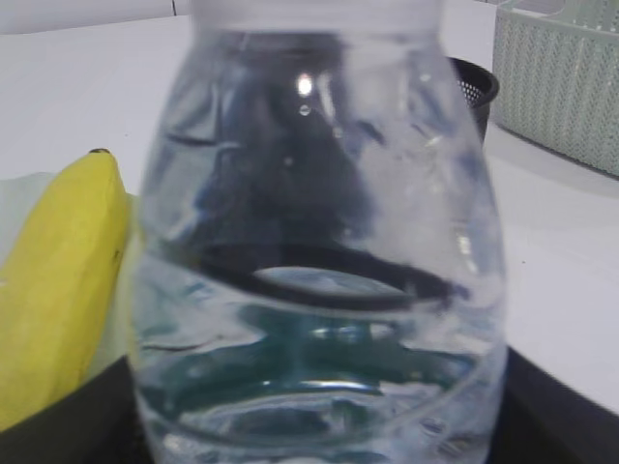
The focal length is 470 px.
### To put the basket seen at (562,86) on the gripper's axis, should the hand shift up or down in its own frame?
You'd move up.

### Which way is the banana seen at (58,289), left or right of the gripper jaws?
From what I can see, left.

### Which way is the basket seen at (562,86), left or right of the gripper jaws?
From what I can see, right.

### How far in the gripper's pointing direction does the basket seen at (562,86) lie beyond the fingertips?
Around 0.243 m to go.

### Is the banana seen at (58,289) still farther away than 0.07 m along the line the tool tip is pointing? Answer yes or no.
no

